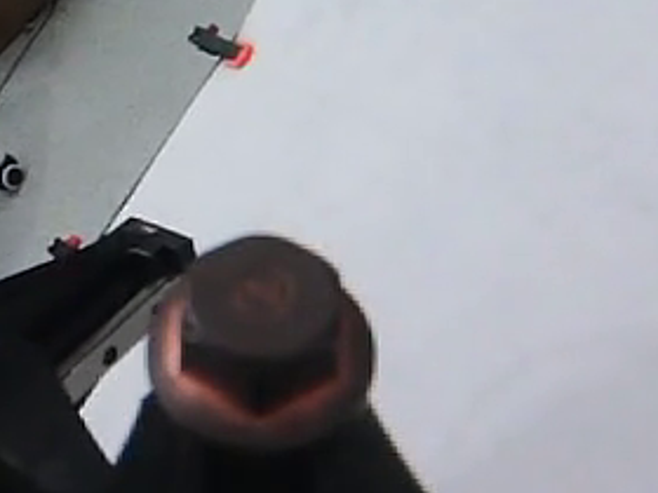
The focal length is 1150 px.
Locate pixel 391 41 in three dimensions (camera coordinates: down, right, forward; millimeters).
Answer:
(-117, 36, 652)

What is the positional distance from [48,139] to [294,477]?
2.36 metres

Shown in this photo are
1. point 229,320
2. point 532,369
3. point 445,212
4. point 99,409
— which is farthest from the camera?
point 99,409

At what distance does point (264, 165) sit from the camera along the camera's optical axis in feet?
2.21

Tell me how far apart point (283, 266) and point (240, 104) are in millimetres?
628

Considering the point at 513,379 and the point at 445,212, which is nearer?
the point at 513,379

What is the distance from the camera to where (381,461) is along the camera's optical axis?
101 millimetres

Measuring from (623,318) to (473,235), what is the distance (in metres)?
0.09

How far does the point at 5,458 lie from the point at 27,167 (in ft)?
7.50

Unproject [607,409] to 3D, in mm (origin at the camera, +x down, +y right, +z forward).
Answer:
(64, 111, 485)

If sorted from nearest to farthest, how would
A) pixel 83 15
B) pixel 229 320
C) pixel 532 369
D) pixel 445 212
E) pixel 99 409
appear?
pixel 229 320
pixel 532 369
pixel 445 212
pixel 99 409
pixel 83 15

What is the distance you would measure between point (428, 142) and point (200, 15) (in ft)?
5.61

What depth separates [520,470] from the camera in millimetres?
496

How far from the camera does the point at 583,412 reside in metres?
0.49

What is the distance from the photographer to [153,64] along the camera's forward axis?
7.392 ft

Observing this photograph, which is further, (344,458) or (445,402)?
(445,402)

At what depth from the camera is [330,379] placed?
0.09m

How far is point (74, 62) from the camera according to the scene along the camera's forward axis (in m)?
2.45

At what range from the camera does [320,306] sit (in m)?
0.09

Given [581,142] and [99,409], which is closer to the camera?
[581,142]

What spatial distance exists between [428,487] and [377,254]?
12.4 centimetres

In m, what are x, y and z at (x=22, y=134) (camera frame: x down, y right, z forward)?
(-0.238, -0.662, 2.443)

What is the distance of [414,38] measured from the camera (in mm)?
641
